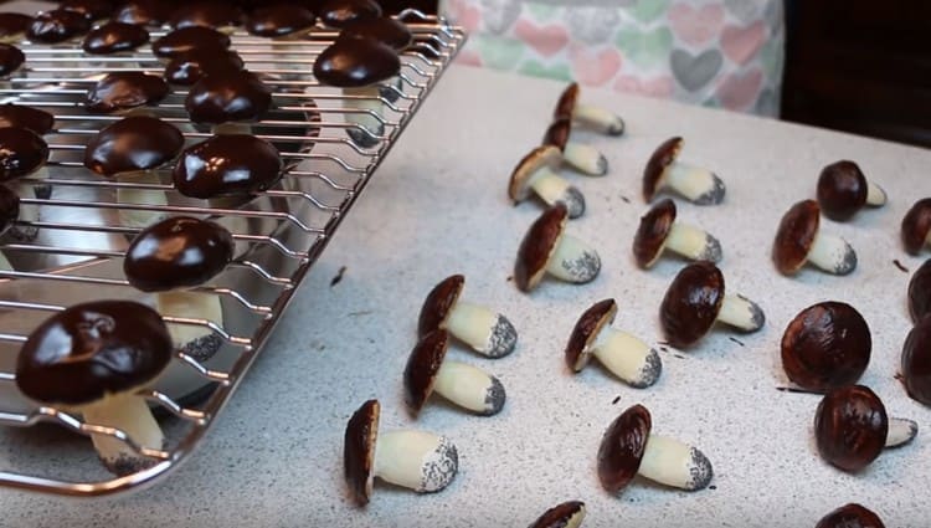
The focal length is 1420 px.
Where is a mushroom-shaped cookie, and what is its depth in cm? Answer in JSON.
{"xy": [101, 372], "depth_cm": 40.3}
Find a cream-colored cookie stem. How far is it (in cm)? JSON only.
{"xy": [127, 423], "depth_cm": 45.1}
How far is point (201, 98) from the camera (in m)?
0.55
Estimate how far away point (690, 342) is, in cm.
57.4
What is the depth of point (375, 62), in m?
0.59
